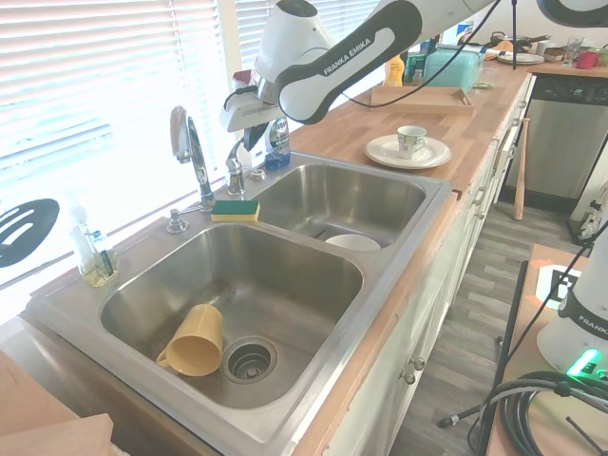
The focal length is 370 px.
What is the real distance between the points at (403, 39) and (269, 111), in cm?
34.8
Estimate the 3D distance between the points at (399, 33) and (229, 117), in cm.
35.4
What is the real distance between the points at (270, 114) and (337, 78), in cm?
26.3
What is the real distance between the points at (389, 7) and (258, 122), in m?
0.369
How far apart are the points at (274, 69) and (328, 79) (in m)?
0.153
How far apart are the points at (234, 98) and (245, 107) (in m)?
0.030
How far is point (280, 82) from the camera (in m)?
0.610
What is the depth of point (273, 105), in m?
0.761
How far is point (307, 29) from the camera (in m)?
0.627
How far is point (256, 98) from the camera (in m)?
0.737
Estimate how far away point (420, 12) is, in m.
0.501
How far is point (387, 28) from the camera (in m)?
0.512
